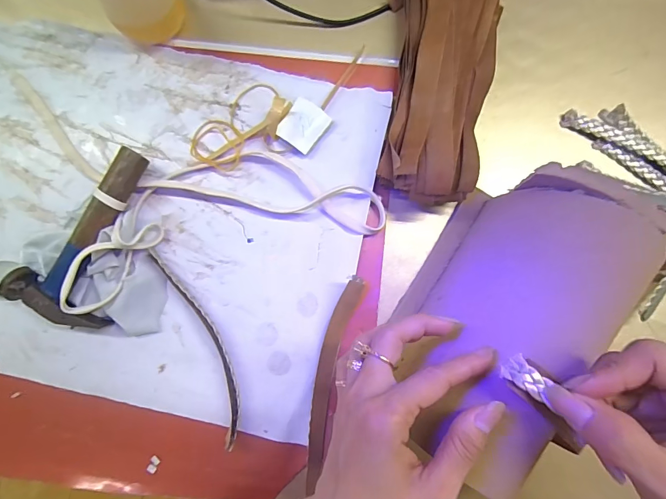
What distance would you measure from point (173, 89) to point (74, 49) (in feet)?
0.33

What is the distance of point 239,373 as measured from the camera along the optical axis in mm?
324

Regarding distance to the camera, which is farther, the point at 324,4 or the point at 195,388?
the point at 324,4

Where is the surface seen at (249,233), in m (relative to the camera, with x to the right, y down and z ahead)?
(-0.076, -0.014, 0.340)

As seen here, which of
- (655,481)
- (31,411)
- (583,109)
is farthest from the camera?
(583,109)

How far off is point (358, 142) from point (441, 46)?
0.317 ft

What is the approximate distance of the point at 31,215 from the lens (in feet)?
1.11

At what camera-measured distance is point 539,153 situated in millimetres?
352

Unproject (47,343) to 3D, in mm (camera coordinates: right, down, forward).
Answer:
(-252, 84, 327)

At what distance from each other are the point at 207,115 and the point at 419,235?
0.22 metres

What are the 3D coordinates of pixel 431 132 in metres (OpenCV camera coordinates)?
(0.076, -0.089, 0.298)

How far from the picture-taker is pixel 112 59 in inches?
14.05

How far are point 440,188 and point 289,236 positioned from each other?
13.4 cm

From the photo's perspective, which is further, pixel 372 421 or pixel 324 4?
pixel 324 4

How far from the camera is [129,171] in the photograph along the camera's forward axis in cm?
31.8

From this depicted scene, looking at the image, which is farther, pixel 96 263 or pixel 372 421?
pixel 96 263

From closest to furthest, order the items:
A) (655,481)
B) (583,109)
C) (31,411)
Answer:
1. (655,481)
2. (31,411)
3. (583,109)

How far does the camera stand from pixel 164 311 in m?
0.33

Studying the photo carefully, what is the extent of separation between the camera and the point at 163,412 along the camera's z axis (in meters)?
0.32

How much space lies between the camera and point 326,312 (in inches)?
12.90

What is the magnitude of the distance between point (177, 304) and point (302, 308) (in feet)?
0.37

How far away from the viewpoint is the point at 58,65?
355 mm

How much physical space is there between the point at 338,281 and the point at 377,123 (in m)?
0.15
